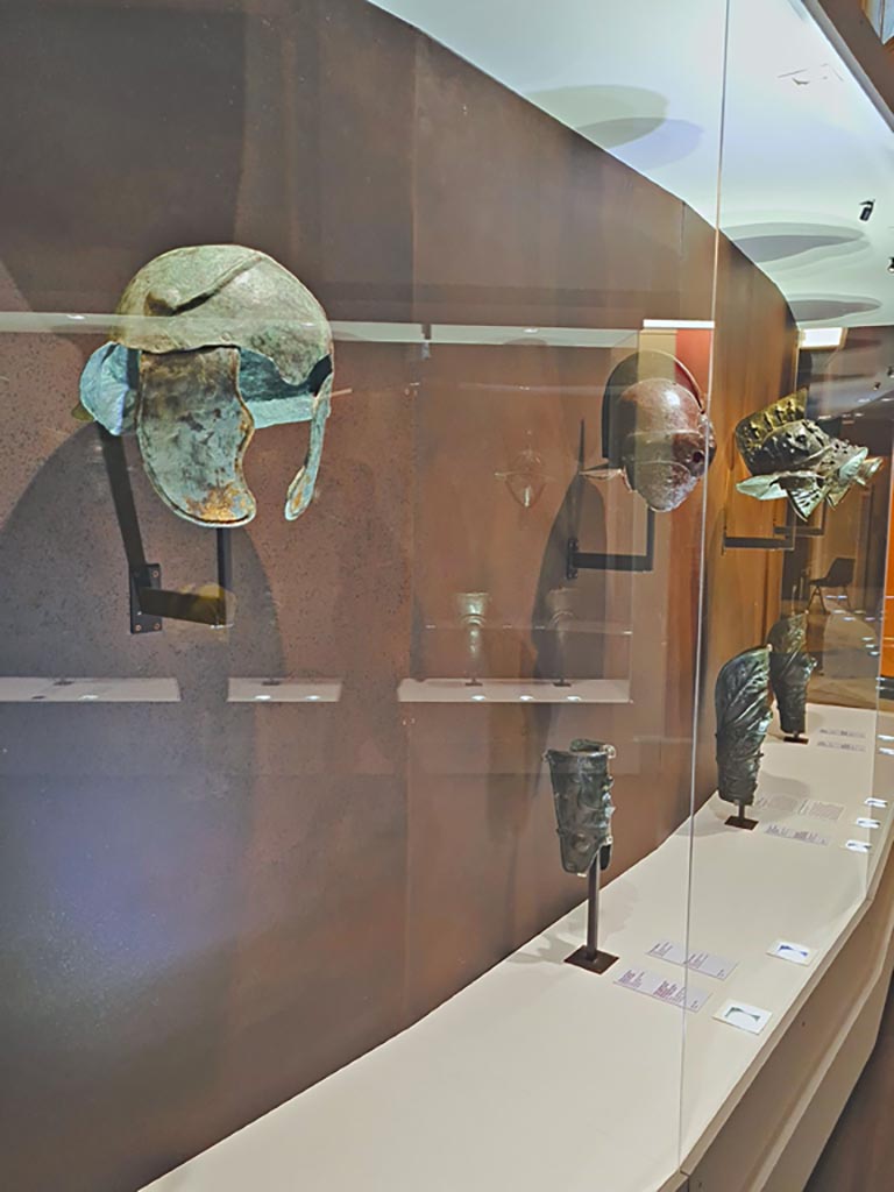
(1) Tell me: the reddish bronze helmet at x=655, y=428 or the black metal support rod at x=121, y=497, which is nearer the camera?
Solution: The black metal support rod.
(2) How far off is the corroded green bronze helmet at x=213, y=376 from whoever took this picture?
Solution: 1.15 meters.
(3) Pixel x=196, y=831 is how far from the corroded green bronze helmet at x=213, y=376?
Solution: 0.59 meters.
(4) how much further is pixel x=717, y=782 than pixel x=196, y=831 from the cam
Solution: 0.99 meters.
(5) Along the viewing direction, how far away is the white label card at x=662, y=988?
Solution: 1.79 meters.
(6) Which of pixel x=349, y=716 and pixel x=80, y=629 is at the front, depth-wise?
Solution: Pixel x=80, y=629.
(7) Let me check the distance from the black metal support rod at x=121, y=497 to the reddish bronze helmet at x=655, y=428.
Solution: 0.95 meters.
